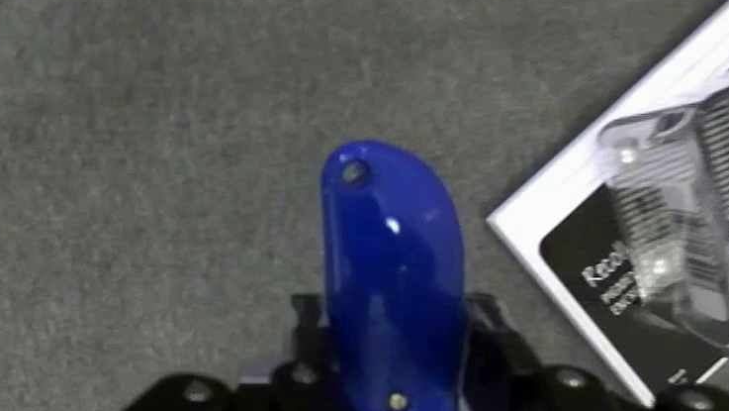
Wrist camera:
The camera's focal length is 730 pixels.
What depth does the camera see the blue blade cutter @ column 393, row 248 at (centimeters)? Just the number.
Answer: 14
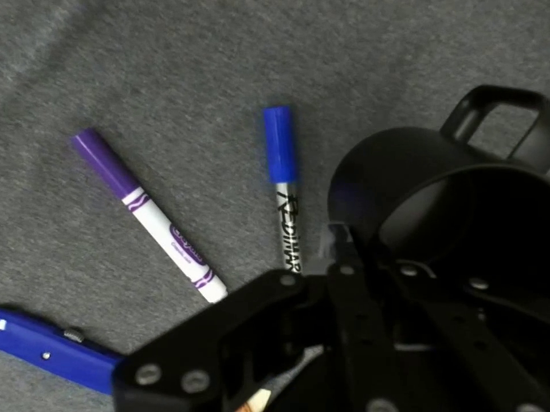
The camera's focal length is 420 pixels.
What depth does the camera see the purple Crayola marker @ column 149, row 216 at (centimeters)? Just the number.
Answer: 26
